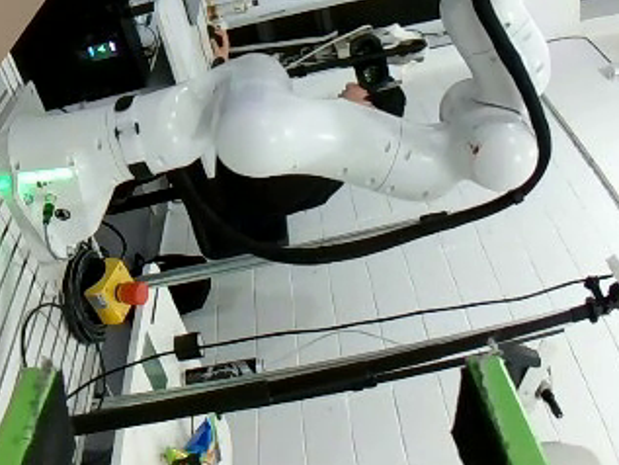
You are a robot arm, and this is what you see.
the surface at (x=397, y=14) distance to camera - 4.97 meters
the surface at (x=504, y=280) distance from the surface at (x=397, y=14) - 2.59 meters
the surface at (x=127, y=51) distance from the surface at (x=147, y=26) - 0.31 meters
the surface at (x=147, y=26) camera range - 2.30 meters
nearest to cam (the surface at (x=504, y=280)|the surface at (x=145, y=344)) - the surface at (x=145, y=344)
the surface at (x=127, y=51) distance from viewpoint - 2.58 meters
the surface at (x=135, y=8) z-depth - 2.04 meters
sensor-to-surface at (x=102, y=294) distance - 1.02 meters
